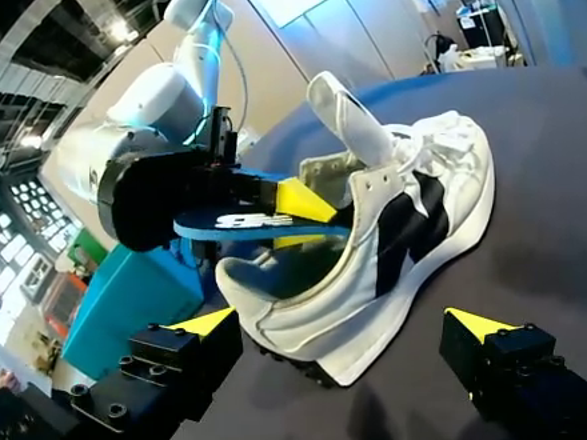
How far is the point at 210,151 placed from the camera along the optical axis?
0.678 feet

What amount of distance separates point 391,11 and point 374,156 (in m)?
2.866

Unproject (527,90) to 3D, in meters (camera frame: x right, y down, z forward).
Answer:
(0.331, -0.190, 0.270)

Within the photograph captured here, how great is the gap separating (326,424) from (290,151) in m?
0.622

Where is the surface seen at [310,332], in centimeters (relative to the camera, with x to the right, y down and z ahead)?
(0.9, 7.1, 16.9)

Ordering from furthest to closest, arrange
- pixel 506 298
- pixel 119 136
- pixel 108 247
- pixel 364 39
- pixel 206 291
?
1. pixel 108 247
2. pixel 364 39
3. pixel 206 291
4. pixel 119 136
5. pixel 506 298

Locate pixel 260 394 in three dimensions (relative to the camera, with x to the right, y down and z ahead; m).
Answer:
(-0.038, 0.168, 0.236)

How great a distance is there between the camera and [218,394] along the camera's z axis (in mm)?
268

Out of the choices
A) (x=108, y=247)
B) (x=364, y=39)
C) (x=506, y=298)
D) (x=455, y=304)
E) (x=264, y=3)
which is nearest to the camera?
(x=506, y=298)

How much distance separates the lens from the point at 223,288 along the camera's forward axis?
0.561ft

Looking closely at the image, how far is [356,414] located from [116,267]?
2.451 feet

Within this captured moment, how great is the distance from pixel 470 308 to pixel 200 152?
233mm

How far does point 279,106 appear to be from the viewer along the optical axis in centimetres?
217.1

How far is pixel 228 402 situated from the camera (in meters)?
0.250

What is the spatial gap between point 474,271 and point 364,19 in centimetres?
268.2

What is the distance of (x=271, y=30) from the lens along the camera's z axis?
6.165ft

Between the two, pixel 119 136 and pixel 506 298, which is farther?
pixel 119 136

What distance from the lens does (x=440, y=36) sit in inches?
78.90

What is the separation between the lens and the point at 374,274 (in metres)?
0.172

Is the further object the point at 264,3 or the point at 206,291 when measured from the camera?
the point at 264,3

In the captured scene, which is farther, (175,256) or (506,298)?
(175,256)

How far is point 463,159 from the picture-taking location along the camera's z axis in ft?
0.643

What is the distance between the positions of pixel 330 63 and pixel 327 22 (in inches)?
15.36
